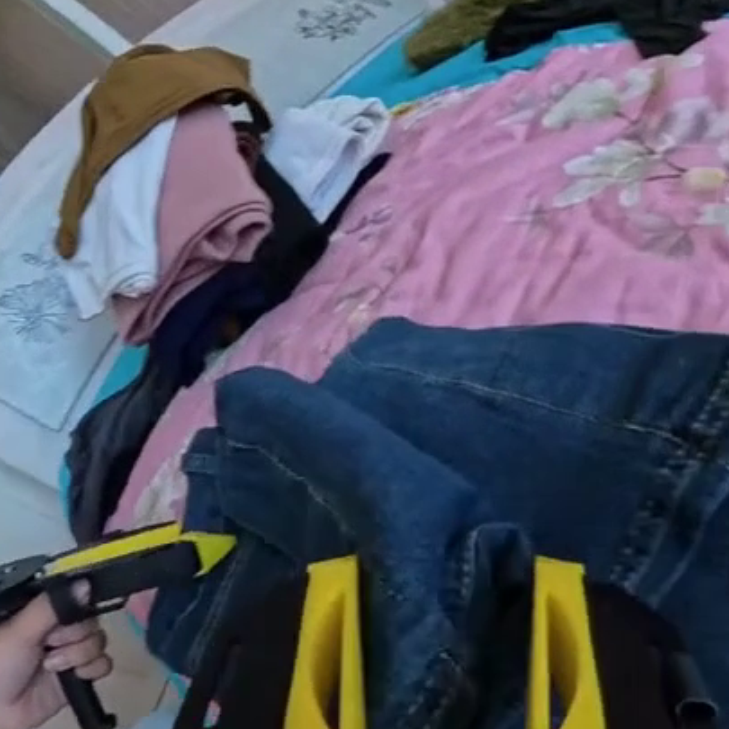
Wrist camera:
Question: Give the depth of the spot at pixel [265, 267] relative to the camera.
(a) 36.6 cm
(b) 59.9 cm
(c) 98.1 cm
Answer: b

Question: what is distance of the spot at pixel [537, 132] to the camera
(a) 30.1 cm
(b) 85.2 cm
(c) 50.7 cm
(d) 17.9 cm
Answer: c

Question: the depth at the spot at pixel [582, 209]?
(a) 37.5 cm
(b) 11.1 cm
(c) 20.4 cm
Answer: a

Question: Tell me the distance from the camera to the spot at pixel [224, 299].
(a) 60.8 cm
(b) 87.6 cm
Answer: a

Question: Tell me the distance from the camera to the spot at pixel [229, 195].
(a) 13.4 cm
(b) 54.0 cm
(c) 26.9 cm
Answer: b

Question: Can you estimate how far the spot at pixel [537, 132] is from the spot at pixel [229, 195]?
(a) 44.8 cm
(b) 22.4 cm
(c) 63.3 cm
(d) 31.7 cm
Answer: d

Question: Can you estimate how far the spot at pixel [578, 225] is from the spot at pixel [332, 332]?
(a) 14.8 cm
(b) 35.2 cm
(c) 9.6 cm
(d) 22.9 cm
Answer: d

